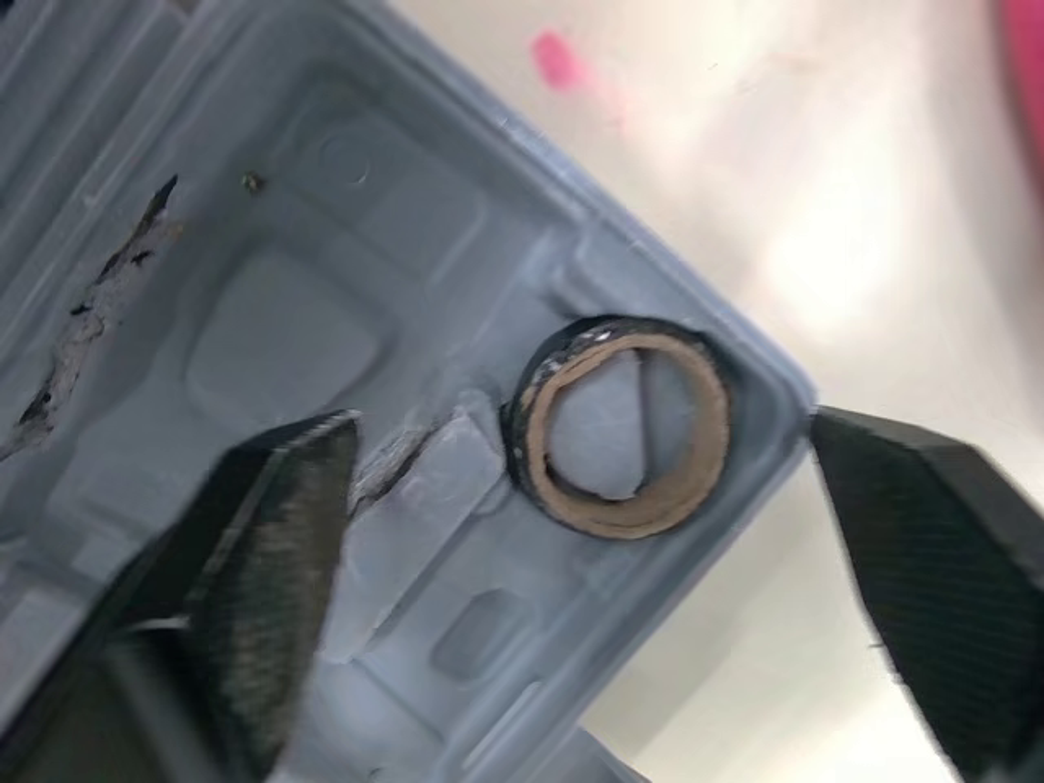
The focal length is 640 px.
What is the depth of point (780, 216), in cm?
11.9
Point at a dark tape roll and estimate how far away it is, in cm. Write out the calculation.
Pixel: (575, 351)
Opposite edges: (504, 417), (730, 436)
Size in the image = sqrt((730 - 504)^2 + (436 - 417)^2) = 227 px
Real size ≈ 4.1 cm
Distance from the camera = focal length * real size / size in the image = 640 * 4.1 / 227 = 11.6 cm
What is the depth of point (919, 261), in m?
0.126
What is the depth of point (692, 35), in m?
0.109
